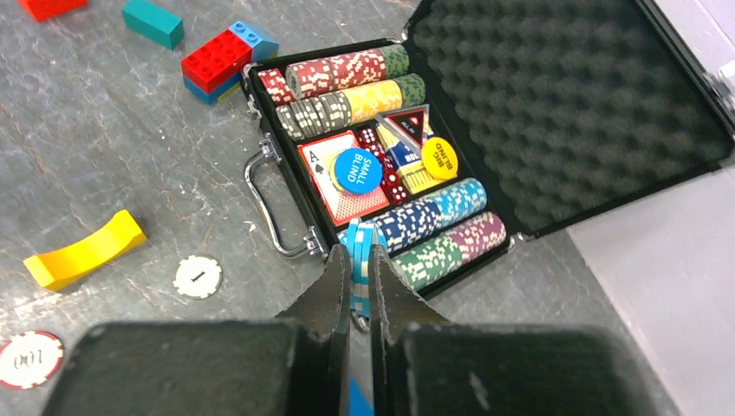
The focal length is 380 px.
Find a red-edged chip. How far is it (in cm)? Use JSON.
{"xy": [31, 354], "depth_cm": 27.6}
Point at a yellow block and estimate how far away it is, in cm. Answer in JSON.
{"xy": [57, 268], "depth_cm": 28.6}
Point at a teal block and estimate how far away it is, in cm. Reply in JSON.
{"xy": [157, 23], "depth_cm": 37.7}
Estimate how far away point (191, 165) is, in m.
0.366
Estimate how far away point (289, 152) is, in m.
0.367
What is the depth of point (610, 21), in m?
0.297
